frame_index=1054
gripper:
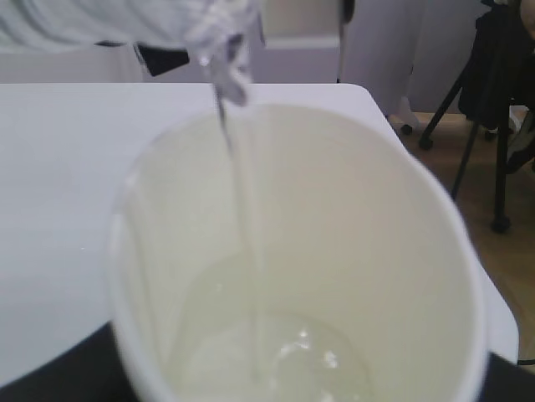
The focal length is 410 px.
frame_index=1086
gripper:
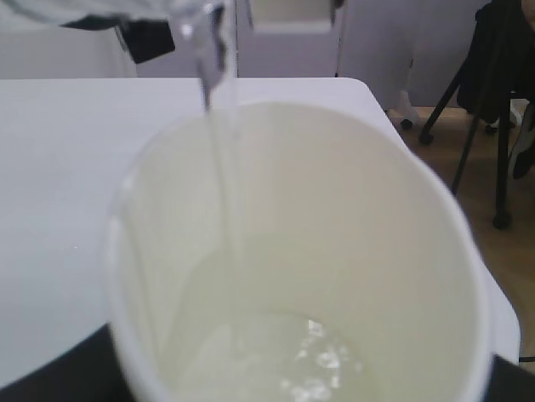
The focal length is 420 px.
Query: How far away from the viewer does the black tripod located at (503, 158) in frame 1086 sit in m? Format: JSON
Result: {"answer_m": 1.65}
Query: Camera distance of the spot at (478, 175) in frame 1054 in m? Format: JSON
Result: {"answer_m": 1.92}
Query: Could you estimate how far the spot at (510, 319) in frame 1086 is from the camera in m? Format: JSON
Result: {"answer_m": 0.26}
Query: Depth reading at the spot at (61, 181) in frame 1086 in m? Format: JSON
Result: {"answer_m": 0.37}
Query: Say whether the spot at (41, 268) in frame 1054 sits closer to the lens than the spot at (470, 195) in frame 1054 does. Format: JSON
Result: {"answer": true}
